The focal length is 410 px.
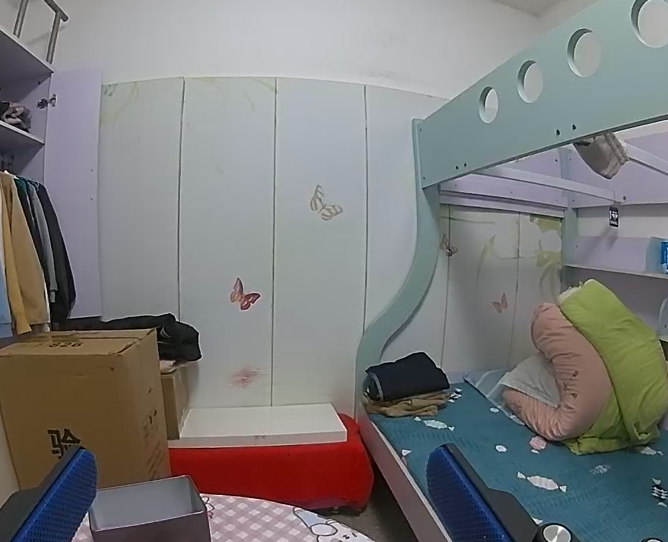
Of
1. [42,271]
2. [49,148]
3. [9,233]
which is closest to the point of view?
[9,233]

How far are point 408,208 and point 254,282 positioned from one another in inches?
29.81

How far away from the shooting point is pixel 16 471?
85.7 centimetres

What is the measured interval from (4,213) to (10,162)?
557mm

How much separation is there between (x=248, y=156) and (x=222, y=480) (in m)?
1.318

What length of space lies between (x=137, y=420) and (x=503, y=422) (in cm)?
132.5

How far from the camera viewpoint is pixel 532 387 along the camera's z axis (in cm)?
146.9

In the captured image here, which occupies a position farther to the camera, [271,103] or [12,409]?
[271,103]

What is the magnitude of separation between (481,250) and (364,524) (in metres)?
1.337

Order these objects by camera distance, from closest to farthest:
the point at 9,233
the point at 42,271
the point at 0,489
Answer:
1. the point at 0,489
2. the point at 9,233
3. the point at 42,271

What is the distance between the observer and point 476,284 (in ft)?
6.258

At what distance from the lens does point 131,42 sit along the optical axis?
1.553m

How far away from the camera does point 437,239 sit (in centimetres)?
183.3

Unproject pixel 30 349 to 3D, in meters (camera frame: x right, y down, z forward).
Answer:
(-0.835, 0.195, 0.895)

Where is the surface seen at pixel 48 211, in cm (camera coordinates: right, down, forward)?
(-109.3, -27.9, 131.9)

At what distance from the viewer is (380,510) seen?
150.4 cm

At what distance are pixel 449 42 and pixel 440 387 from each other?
172.4 cm

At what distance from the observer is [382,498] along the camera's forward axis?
1.588 m

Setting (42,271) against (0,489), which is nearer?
(0,489)

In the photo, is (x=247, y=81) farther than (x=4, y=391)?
Yes

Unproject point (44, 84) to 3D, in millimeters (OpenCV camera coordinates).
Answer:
(-1230, -913, 1373)

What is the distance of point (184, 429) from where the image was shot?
1.428 metres

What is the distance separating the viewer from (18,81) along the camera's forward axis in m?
1.305
